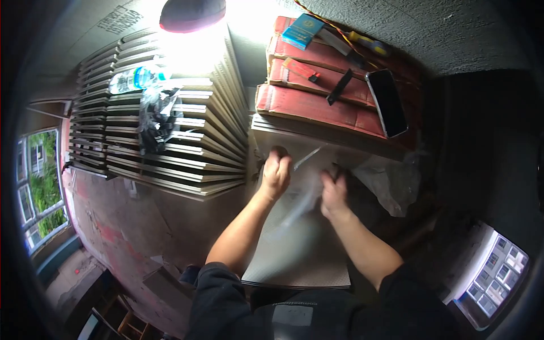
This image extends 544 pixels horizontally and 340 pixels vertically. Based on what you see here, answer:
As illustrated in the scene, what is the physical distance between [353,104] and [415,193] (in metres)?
0.49

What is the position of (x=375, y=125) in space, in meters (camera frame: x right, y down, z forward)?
(0.206, -0.109, 0.351)

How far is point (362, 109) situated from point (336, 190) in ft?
0.65

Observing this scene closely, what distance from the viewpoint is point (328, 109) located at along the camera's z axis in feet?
1.10

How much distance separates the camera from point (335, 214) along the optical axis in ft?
1.32

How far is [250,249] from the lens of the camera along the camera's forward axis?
360 mm

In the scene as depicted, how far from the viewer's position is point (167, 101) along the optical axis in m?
0.30

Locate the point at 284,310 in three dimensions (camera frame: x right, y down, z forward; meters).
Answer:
(-0.002, 0.244, 0.242)

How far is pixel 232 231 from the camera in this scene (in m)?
0.35

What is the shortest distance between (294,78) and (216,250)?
15.58 inches

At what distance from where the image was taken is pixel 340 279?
53.4 cm

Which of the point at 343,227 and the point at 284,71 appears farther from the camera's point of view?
the point at 343,227

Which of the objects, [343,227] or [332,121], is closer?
[332,121]

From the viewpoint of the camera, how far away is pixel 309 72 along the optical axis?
1.022 ft

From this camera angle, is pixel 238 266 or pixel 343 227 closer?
pixel 238 266

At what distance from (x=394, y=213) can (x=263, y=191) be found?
48.0 cm

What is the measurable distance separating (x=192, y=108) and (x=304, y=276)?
602mm

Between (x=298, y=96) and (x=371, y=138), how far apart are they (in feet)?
0.61

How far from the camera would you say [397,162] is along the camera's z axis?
0.53 metres

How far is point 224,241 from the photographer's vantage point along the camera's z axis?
1.108 feet

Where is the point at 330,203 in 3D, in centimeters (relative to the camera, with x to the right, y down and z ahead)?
(10.7, 7.2, 40.3)
